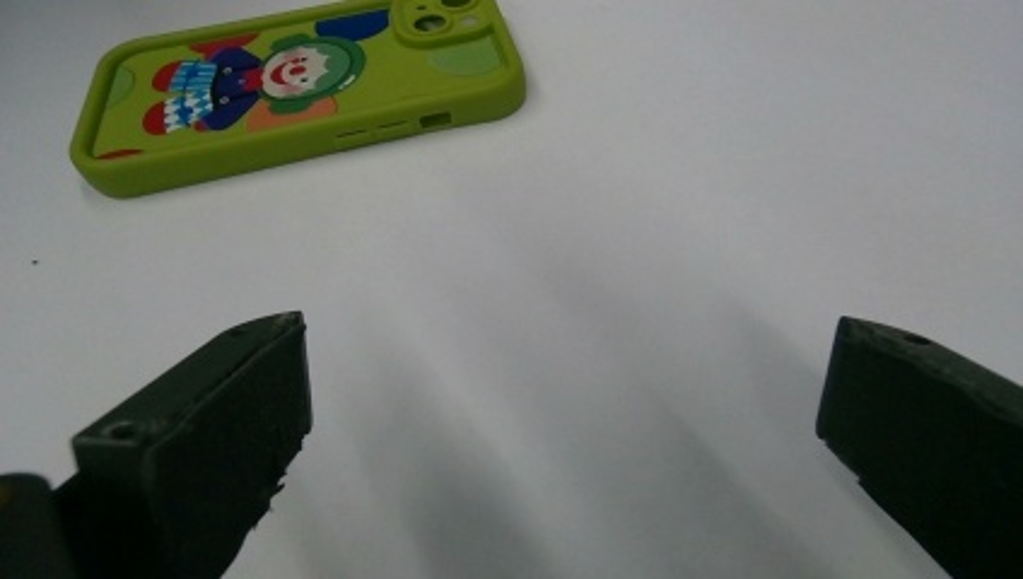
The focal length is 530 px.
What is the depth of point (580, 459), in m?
0.119
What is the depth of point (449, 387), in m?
0.131
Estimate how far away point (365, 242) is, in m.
0.158
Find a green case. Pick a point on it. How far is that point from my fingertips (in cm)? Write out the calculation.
Where the fingertips would meet: at (552, 320), depth ~ 11.2 cm
Green case: at (228, 100), depth ~ 18.1 cm
Ahead = object depth - fingertip depth = 18.1 - 11.2 = 6.9 cm
Right of the fingertips ~ -10.7 cm
Down from the fingertips ~ -7.2 cm
Straight-line distance = sqrt(ahead**2 + right**2 + down**2) = sqrt(6.9**2 + (-10.7)**2 + (-7.2)**2) = 14.6 cm
